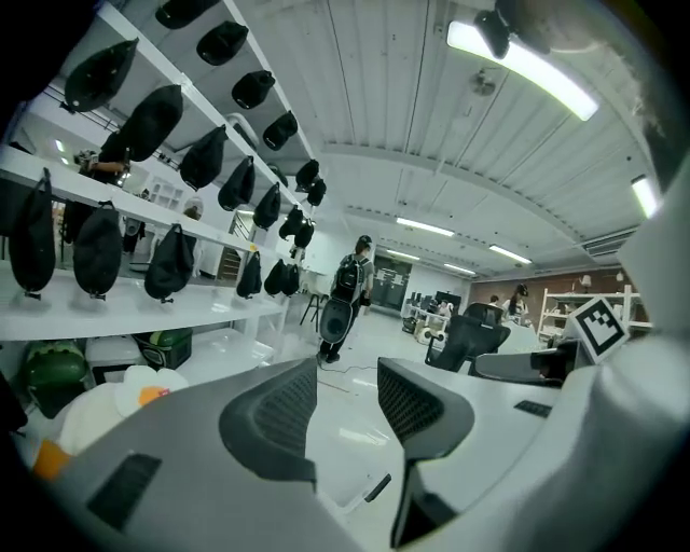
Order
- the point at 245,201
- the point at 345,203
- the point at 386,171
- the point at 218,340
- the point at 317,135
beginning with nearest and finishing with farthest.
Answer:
the point at 245,201
the point at 218,340
the point at 317,135
the point at 386,171
the point at 345,203

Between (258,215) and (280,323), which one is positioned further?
(280,323)

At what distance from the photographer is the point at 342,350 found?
2.202m

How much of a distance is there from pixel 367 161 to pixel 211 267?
3543 millimetres

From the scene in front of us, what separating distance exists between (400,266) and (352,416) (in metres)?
3.903

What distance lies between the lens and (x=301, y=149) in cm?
102.1

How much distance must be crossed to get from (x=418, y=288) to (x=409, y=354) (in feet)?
7.007

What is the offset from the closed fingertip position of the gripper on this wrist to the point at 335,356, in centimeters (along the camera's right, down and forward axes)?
(-14.7, 86.2, 170.3)

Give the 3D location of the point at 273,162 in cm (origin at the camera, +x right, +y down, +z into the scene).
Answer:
(-68.1, -106.8, 123.7)

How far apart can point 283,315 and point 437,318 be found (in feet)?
12.227

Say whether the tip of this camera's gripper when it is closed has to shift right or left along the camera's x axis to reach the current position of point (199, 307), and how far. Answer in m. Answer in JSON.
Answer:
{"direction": "left", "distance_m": 0.776}

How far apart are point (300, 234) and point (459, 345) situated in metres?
1.615

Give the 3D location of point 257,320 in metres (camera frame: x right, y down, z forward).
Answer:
(-1.038, 0.485, 1.706)

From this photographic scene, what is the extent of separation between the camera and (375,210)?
12.661 feet

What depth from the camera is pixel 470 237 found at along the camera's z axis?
3.412m

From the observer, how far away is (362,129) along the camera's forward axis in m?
1.700

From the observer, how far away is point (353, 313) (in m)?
1.678

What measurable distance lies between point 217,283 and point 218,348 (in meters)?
2.420

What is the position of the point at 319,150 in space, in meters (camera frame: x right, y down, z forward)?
(-0.420, -1.927, 2.067)

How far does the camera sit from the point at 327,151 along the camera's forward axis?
2063 millimetres

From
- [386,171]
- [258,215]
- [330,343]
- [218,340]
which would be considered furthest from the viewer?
[386,171]

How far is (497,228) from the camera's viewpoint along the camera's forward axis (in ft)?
8.476

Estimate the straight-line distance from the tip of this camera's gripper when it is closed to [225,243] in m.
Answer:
0.830

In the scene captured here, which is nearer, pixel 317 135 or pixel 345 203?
pixel 317 135

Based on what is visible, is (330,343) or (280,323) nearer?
(280,323)

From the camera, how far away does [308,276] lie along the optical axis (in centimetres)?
478.8

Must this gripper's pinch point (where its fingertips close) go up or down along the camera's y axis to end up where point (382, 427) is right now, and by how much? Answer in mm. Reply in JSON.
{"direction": "down", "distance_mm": 1039}
